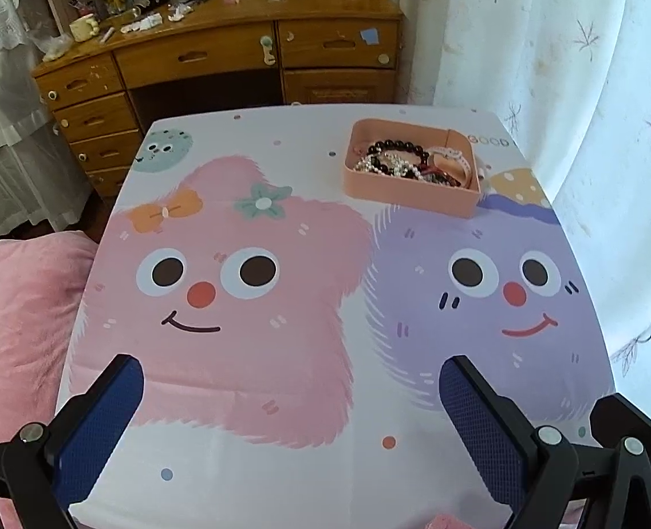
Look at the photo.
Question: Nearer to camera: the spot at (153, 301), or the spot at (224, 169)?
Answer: The spot at (153, 301), I think.

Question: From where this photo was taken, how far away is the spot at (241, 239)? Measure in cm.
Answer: It's roughly 42.4 centimetres from the lens.

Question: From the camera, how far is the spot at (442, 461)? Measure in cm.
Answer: It's about 28.4 centimetres away.

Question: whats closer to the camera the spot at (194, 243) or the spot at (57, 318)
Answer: the spot at (194, 243)

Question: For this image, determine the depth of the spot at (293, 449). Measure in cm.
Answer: Its depth is about 29.3 centimetres.

